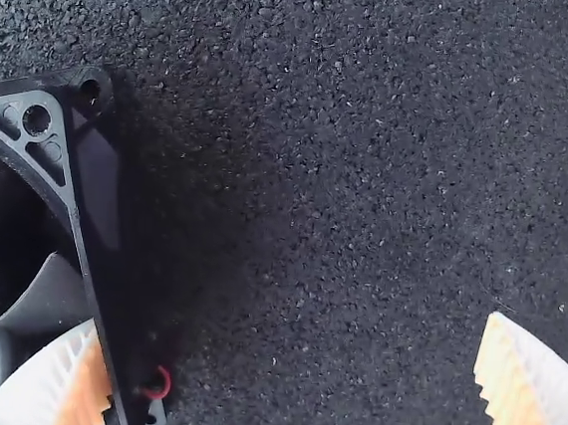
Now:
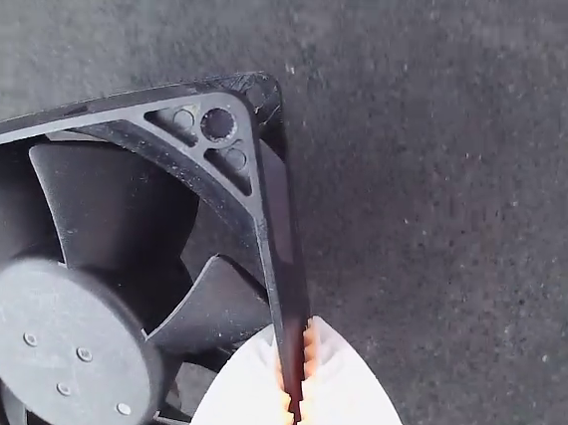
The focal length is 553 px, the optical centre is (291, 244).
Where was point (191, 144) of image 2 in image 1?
moved
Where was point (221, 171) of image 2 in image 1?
moved
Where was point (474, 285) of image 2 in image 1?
[461, 201]
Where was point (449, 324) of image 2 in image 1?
[424, 263]
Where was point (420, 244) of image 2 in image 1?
[372, 138]
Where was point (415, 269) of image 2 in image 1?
[366, 178]
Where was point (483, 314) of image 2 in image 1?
[475, 245]
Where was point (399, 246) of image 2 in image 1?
[338, 142]
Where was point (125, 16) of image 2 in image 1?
out of view
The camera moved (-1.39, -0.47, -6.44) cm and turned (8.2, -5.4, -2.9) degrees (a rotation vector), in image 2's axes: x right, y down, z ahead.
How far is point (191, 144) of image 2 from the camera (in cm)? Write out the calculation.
Match in image 1: it moved, so can't triangulate
Depth ≈ 10.1 cm
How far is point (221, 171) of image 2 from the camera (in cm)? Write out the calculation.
Match in image 1: it moved, so can't triangulate
Depth ≈ 10.3 cm
